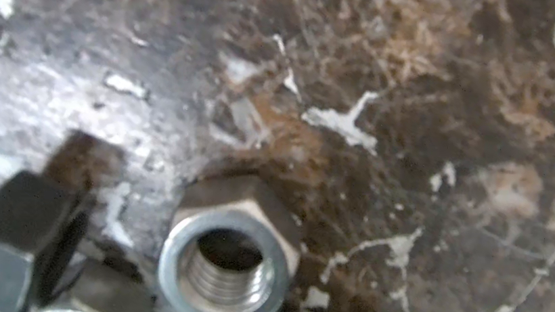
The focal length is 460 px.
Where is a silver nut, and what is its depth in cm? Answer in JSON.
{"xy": [228, 258], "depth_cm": 9.3}
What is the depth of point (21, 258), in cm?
7.0
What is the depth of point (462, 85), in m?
0.086
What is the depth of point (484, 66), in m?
0.085
